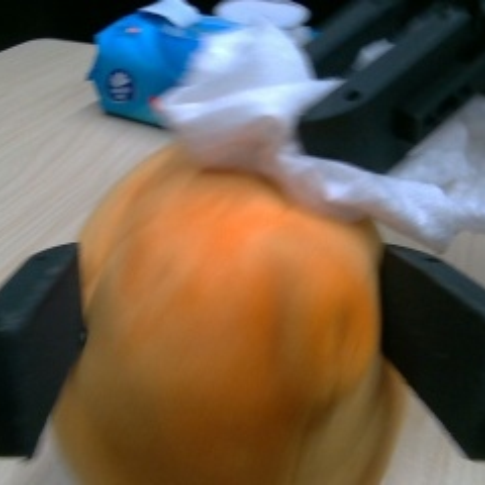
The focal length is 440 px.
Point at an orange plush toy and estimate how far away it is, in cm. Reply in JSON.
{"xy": [233, 389], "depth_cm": 7.6}
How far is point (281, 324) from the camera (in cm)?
7.5
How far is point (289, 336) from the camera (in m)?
0.07
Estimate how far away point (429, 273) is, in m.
0.08
